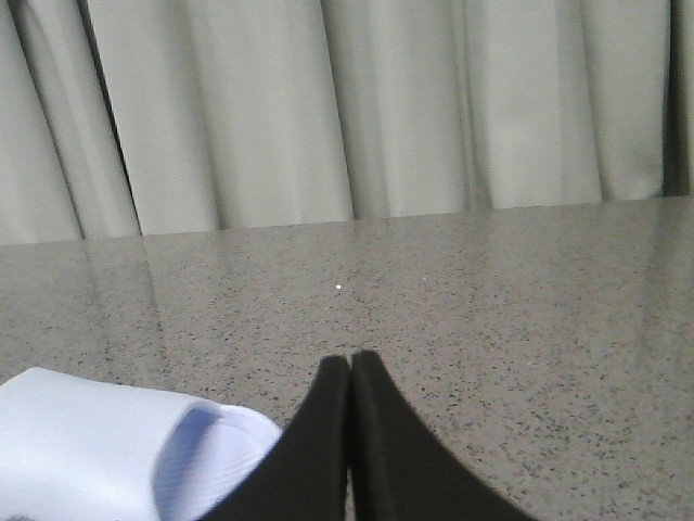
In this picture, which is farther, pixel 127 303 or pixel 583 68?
pixel 583 68

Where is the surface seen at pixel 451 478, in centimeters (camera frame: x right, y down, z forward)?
(1.3, 3.0, 6.9)

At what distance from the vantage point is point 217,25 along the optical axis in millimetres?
611

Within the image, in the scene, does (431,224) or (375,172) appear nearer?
(431,224)

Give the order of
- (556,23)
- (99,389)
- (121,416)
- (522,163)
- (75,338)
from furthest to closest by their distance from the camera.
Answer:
1. (522,163)
2. (556,23)
3. (75,338)
4. (99,389)
5. (121,416)

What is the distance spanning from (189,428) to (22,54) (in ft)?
1.854

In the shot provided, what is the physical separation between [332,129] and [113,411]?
453mm

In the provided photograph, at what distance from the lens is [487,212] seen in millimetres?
624

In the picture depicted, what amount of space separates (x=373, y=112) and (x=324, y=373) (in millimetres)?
554

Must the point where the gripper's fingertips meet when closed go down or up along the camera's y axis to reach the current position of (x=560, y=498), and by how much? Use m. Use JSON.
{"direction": "down", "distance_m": 0.071}

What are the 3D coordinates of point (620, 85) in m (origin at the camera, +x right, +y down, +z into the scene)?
(0.306, -0.186, 0.607)

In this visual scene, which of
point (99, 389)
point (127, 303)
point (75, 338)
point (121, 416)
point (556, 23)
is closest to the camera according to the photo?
point (121, 416)

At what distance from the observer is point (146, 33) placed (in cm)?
58.7

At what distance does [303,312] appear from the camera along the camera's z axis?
1.349ft

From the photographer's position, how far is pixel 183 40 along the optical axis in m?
0.610

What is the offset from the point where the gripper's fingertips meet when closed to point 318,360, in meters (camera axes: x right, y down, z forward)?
(-0.022, 0.040, 0.223)

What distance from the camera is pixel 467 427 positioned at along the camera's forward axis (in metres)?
0.266

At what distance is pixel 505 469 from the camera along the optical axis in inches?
9.36

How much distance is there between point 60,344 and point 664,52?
0.665 meters

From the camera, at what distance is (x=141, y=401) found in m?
0.236

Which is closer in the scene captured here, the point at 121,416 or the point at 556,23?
the point at 121,416

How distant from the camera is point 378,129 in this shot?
62.9cm

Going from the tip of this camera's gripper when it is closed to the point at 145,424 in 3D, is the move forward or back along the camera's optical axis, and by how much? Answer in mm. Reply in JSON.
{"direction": "forward", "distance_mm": 103}

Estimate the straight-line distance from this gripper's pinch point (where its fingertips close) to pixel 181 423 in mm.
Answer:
140

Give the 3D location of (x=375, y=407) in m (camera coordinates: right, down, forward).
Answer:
(0.004, 0.026, 0.089)

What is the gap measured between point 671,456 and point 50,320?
0.438 m

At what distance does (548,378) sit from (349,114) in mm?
416
